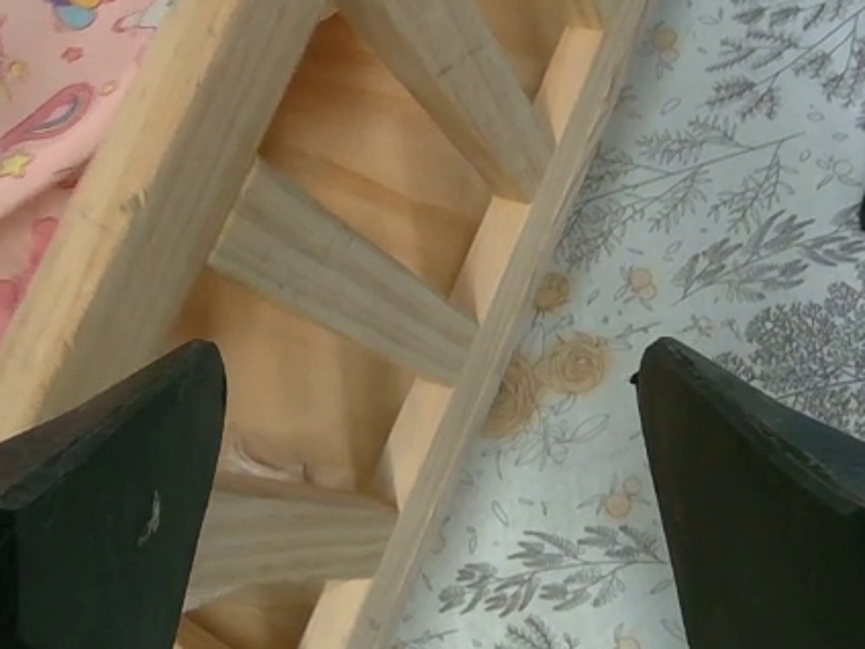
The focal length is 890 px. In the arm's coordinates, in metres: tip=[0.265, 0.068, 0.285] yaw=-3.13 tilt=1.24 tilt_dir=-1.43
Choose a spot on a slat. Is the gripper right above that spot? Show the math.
Slat: pixel (404, 1)
Spot straight below the gripper: (657, 489)
Offset right in the image ≈ -0.019 m
Offset up in the image ≈ 0.098 m
Image right, in the arm's axes = (cos(yaw), sin(yaw)) = (cos(-3.13), sin(-3.13)) = (-1.000, -0.012)
Image up, in the arm's axes = (-sin(yaw), cos(yaw)) = (0.012, -1.000)
Move = offset right × image right + offset up × image up = -0.019 × (-1.000, -0.012) + 0.098 × (0.012, -1.000) = (0.020, -0.098) m
Goal = tip + move = (0.265, 0.068) + (0.020, -0.098) = (0.285, -0.030) m
Distance to move = √(0.020² + (-0.098)²) = 0.100 m
Lined up (within 0.02 m)? 0.100 ≥ 0.02, so no
